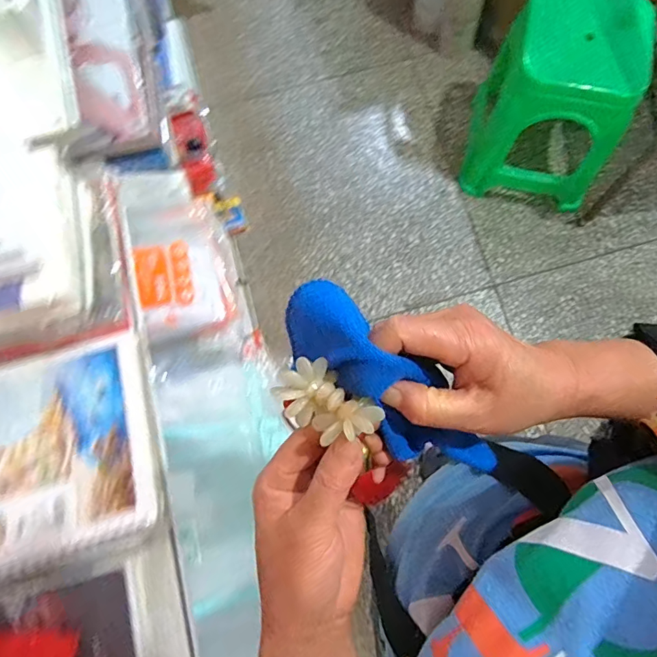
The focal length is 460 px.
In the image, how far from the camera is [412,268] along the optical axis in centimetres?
134.5

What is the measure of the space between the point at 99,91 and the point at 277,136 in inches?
27.73

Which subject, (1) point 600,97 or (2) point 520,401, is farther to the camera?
(1) point 600,97

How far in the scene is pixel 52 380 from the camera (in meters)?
0.551

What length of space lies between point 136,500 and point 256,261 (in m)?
0.943

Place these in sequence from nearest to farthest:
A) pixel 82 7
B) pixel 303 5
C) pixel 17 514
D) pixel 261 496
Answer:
1. pixel 261 496
2. pixel 17 514
3. pixel 82 7
4. pixel 303 5

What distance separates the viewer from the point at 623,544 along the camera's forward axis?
0.737ft

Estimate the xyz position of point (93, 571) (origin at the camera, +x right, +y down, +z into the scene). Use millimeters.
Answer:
(-227, 236, 484)

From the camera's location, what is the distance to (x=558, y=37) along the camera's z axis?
95.9cm

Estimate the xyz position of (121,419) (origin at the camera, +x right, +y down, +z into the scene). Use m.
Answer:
(-0.223, 0.097, 0.532)

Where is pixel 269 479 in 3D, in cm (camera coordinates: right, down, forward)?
(-3.3, 8.9, 28.1)

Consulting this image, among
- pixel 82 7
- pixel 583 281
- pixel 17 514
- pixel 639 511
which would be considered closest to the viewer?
pixel 639 511

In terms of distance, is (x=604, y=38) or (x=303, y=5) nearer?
(x=604, y=38)

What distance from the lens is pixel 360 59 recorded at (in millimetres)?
1489

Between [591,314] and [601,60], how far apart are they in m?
0.659

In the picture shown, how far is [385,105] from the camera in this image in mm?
1452

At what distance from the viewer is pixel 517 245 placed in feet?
4.322

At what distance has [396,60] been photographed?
1.465m

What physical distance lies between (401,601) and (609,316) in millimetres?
1213

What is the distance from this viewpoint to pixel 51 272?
0.507 metres

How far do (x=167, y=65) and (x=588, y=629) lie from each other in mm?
1491

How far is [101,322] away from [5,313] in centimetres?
9.2

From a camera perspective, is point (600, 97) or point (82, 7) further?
point (600, 97)
